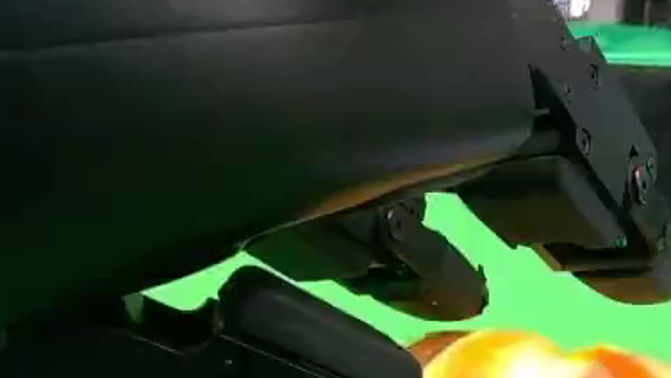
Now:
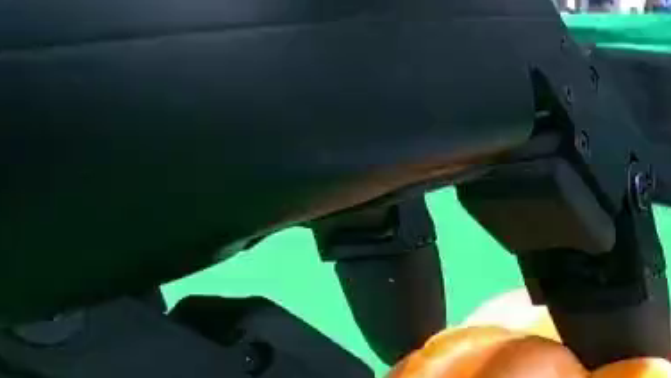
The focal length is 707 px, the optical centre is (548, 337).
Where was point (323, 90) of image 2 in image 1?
on the gripper
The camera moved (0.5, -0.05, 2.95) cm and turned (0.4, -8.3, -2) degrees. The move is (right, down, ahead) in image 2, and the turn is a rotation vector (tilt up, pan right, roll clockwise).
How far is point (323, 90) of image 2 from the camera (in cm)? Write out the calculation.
Same point in image 1: it moves with the camera, so can't triangulate
Estimated depth ≈ 6.4 cm
